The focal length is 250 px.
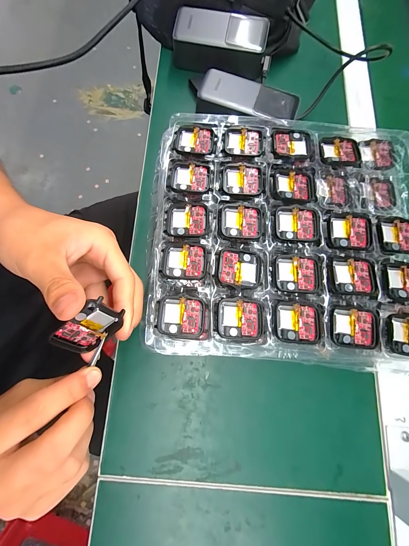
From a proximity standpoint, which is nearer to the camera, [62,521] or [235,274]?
[235,274]

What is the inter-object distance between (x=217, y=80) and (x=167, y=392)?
1.289ft

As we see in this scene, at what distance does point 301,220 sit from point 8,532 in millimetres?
1087

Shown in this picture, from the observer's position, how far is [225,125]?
284 mm

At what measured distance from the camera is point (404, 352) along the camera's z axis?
0.827 feet

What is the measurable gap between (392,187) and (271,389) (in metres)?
0.272

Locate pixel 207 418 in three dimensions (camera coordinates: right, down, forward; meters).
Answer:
(0.001, 0.156, 0.279)

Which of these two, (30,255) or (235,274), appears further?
(235,274)

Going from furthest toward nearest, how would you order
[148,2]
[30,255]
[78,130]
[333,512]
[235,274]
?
1. [78,130]
2. [148,2]
3. [333,512]
4. [235,274]
5. [30,255]

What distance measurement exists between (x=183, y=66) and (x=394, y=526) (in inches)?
24.58

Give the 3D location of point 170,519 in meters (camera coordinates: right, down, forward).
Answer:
(-0.036, 0.243, 0.256)

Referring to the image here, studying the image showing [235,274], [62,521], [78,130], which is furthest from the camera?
[78,130]

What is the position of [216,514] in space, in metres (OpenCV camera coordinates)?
(0.009, 0.239, 0.262)

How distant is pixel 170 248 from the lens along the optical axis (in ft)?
0.817

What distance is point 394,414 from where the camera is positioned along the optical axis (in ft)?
0.992

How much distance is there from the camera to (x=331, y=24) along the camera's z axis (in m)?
0.426

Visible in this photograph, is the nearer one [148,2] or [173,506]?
[173,506]

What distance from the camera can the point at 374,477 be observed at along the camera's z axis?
11.46 inches

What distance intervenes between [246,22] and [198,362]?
1.513 ft

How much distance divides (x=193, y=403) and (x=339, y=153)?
0.328 metres

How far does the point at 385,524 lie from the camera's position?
0.278m

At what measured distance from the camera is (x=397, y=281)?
269mm

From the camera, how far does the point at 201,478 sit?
265 millimetres
